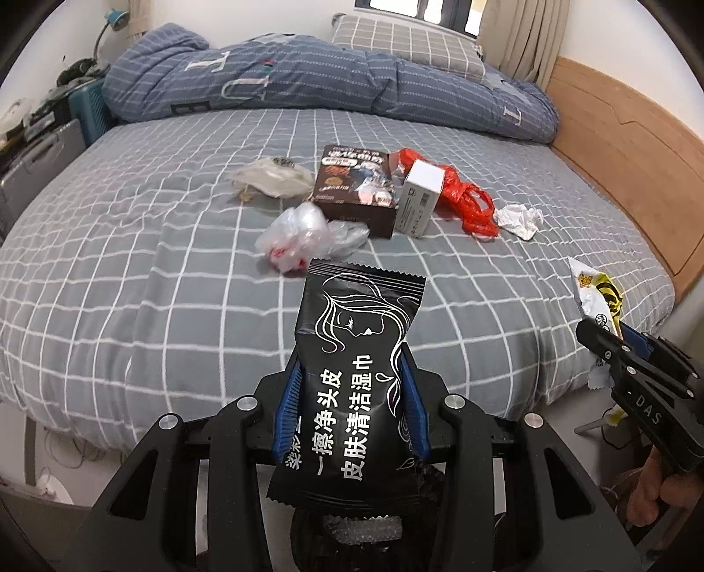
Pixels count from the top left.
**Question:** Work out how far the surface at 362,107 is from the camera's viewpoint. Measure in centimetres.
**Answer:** About 71.2 centimetres.

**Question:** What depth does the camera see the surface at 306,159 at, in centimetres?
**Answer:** Its depth is about 42.1 centimetres.

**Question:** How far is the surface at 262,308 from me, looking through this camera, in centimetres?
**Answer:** Its depth is about 21.1 centimetres.

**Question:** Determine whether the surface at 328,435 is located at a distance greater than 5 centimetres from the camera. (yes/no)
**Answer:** Yes.

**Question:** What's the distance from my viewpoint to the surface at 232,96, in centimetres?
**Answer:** Estimated at 62.4 centimetres.

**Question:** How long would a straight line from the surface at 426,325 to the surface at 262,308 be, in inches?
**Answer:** Somewhere around 5.3 inches.

